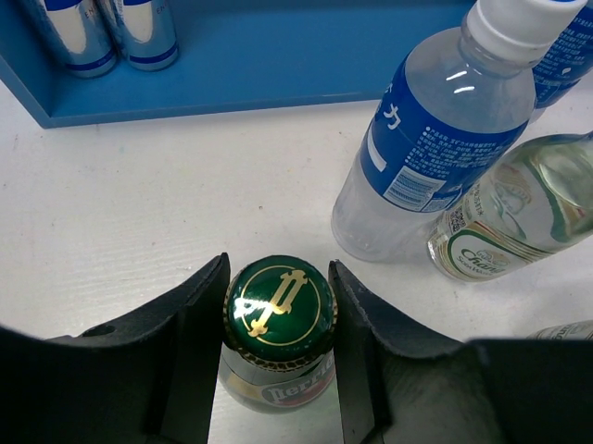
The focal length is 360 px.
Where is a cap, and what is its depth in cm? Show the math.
Position in the image: (281, 309)
Edges: (280, 255), (280, 370)
Size in the image = 370 − 255 = 115 px
Physical size ≈ 3.6 cm
Distance = focal length × physical size ÷ size in the image = 360 × 3.6 ÷ 115 = 11.3 cm
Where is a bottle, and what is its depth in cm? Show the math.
Position in the image: (456, 105)
Edges: (387, 89), (509, 146)
Size in the image = √((509 − 387)² + (146 − 89)²) = 135 px
Physical size ≈ 5.8 cm
Distance = focal length × physical size ÷ size in the image = 360 × 5.8 ÷ 135 = 15.5 cm
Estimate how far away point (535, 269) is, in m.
0.304
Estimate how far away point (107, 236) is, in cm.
27.7
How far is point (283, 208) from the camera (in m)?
0.302
